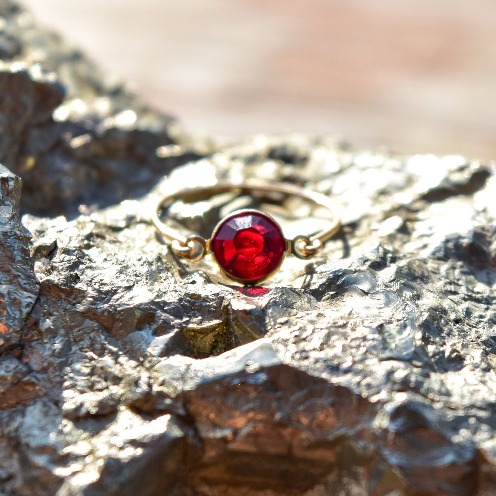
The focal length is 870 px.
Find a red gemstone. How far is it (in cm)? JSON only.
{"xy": [248, 245], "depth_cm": 8.9}
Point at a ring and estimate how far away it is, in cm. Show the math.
Location: (245, 232)
Endpoints: (158, 230), (335, 233)
Span in pixels = sqrt((335 - 158)^2 + (233 - 230)^2) = 177 px
Actual span: about 1.8 cm
Depth = focal length * actual span / span in pixels = 870 * 1.8 / 177 = 8.8 cm
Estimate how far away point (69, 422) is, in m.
0.07
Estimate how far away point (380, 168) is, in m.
0.11
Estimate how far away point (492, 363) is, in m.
0.08
